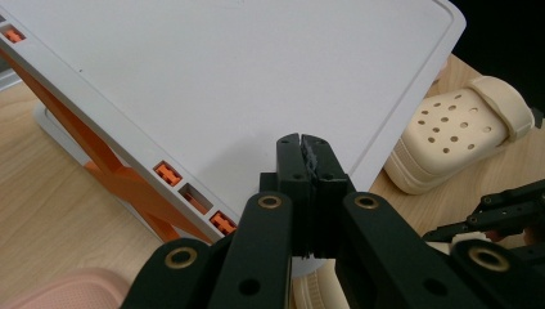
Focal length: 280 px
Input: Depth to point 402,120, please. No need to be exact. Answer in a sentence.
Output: Point 402,120 sits about 141 millimeters away.
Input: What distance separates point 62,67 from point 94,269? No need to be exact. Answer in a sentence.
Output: That's roughly 165 millimeters.
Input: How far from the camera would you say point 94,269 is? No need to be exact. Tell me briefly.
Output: Roughly 207 millimeters from the viewpoint.
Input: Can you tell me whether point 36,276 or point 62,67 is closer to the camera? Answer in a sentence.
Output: Point 62,67 is closest.
